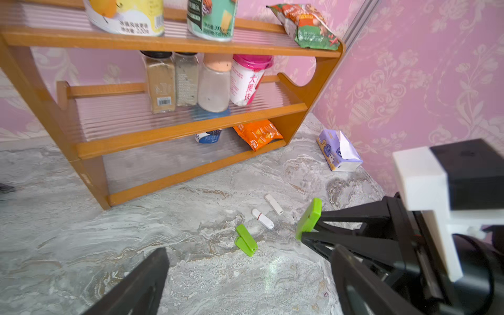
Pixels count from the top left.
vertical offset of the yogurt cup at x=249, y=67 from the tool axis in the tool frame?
7.6 centimeters up.
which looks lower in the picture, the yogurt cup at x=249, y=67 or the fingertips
The fingertips.
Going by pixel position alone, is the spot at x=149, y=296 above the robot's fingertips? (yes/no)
No.
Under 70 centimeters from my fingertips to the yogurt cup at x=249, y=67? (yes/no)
Yes.
